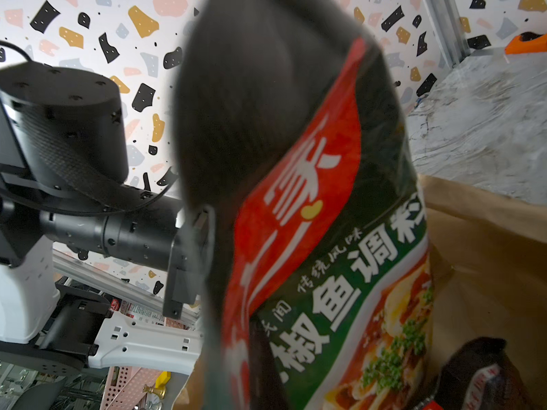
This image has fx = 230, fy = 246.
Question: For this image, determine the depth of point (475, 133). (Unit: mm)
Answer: 472

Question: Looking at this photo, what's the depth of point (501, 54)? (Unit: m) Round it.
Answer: 0.53

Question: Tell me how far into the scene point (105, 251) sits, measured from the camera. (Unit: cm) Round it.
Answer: 16

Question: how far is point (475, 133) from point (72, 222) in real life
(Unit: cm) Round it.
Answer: 62

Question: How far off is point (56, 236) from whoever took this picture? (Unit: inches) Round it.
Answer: 6

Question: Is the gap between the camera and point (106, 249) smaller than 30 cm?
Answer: Yes.

